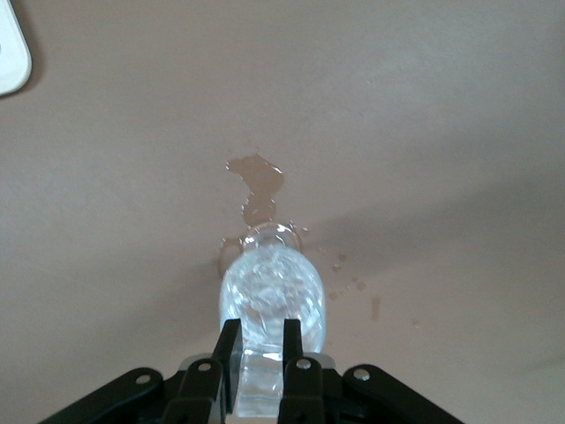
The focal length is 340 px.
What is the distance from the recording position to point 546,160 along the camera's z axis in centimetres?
39.5

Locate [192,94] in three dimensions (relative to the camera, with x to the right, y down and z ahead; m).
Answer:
(-0.101, -0.131, 0.373)

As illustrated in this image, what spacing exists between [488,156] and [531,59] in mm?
115

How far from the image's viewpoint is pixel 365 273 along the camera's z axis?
408 mm

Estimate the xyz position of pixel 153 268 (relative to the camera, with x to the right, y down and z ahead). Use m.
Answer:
(-0.154, 0.065, 0.399)

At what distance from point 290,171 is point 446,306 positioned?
254 mm

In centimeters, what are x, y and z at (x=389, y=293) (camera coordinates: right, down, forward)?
(12.7, 9.7, 41.3)

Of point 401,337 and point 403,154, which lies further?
point 401,337

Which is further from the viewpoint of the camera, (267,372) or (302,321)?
(302,321)

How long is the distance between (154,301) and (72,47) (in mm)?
295

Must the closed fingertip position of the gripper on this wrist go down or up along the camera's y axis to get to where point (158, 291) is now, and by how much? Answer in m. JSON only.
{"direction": "down", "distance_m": 0.032}

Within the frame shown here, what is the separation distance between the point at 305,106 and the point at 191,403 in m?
0.34

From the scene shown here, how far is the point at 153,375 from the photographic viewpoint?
0.361 feet

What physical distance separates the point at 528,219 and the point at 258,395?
387mm

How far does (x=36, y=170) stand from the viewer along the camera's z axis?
0.38m

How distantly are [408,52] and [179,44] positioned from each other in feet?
0.82

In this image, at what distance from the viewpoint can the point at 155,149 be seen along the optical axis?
1.245 feet

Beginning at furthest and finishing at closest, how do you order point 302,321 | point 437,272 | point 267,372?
point 437,272 > point 302,321 > point 267,372

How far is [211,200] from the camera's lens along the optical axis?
1.277 feet

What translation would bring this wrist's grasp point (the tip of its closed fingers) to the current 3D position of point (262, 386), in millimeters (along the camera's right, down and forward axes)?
(-1, 34, 20)

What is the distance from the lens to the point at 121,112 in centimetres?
37.3

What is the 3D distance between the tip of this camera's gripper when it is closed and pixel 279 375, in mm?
26

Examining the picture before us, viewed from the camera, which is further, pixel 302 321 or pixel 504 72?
pixel 504 72

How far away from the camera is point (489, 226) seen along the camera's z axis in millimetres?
404

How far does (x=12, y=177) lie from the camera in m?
0.38

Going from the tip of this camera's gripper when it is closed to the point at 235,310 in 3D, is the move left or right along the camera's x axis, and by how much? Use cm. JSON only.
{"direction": "left", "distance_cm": 2.2}

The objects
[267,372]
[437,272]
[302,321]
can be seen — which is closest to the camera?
[267,372]
